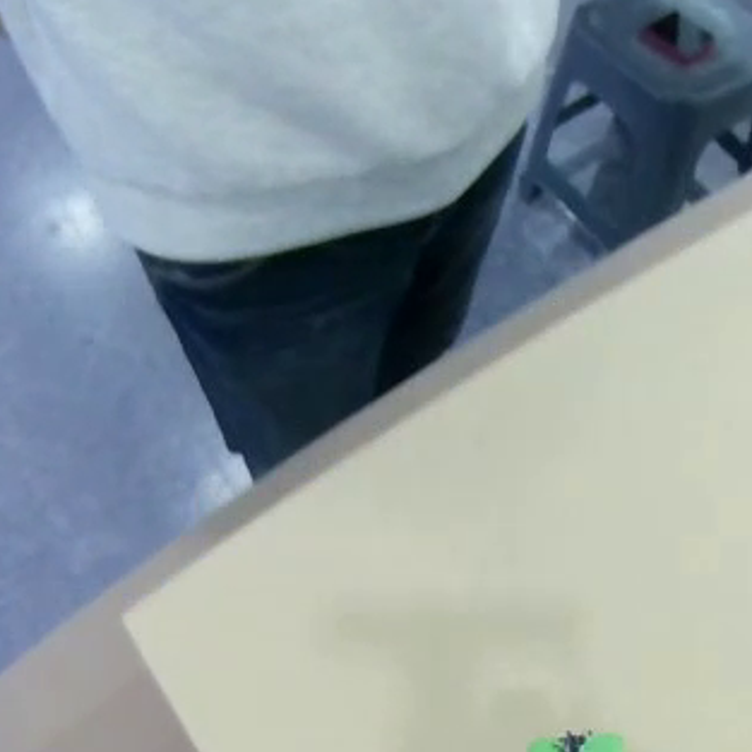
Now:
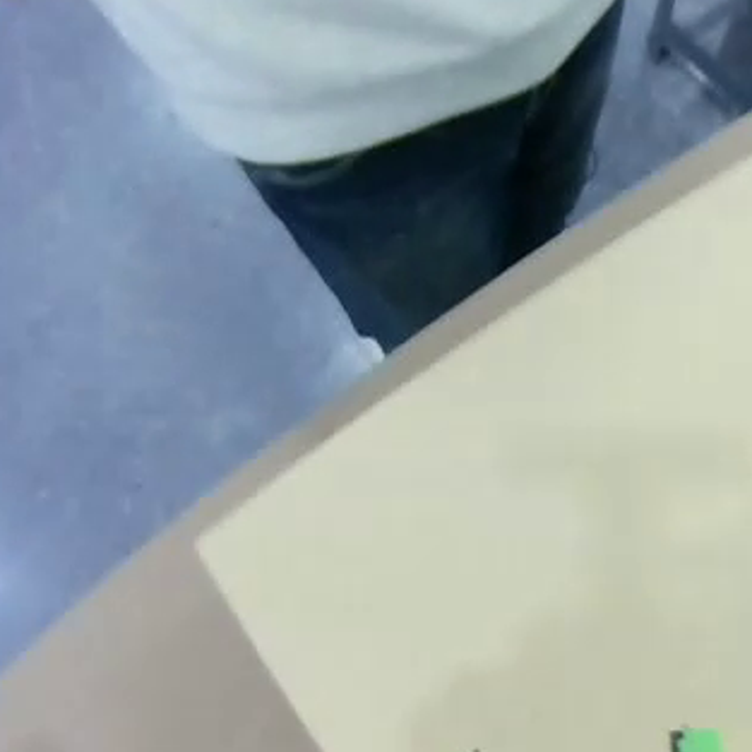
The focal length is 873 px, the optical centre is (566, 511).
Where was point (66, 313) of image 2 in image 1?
out of view
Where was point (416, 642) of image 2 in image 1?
[361, 727]
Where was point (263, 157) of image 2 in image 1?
[168, 252]
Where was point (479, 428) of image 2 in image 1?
[424, 510]
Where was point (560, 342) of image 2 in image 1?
[504, 427]
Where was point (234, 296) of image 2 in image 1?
[103, 417]
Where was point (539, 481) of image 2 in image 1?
[485, 563]
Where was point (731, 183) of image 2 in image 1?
[665, 282]
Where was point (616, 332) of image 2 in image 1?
[558, 419]
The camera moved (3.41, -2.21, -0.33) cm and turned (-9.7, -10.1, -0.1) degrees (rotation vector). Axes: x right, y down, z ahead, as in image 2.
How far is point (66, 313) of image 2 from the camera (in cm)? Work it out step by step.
In image 1: out of view, so can't triangulate
Estimated depth ≈ 149.6 cm
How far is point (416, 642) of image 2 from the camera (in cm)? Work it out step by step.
In image 1: (361, 727)
Lens distortion: too large to triangulate
Estimated depth ≈ 29.5 cm
